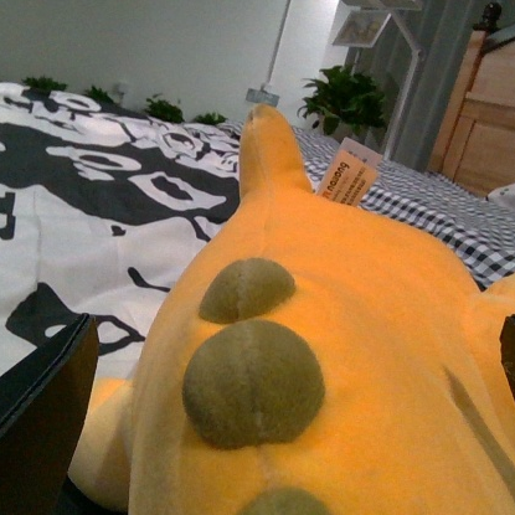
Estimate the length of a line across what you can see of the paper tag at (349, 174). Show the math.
True size ≈ 2.1 cm
Edges: (331, 164), (370, 186)
Size in the image = √((370 − 331)² + (186 − 164)²) = 45 px
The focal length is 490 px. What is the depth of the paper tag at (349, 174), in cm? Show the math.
Distance from the camera = focal length × true size ÷ size in the image = 490 × 2.1 ÷ 45 = 22.9 cm
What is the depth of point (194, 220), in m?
0.47
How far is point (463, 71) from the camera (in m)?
1.80
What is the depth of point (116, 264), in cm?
35.2
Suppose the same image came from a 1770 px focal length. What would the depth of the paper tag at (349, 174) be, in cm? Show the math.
Distance from the camera = focal length × true size ÷ size in the image = 1770 × 2.1 ÷ 45 = 82.6 cm
